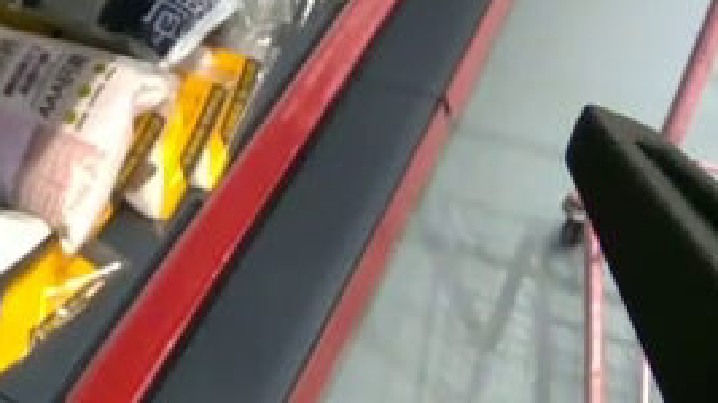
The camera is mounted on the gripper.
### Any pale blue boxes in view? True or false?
False

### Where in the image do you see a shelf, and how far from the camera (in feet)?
x=248, y=210, 2.1 feet

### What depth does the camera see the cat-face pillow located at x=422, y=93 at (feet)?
This image doesn't seem to have a cat-face pillow in it.

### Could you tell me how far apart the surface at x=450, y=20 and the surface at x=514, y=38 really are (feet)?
~0.8 feet

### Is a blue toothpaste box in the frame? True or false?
False

